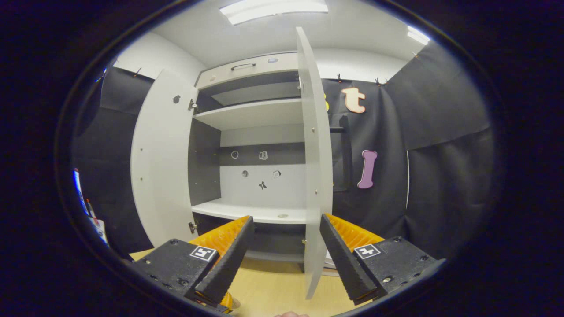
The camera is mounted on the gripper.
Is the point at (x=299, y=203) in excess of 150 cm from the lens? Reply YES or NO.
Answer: NO
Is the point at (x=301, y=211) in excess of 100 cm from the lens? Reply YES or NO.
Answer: NO
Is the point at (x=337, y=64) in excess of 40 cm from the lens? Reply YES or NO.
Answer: YES
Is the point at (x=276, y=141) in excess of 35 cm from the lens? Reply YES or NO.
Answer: YES
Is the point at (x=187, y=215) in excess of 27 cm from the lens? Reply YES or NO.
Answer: YES
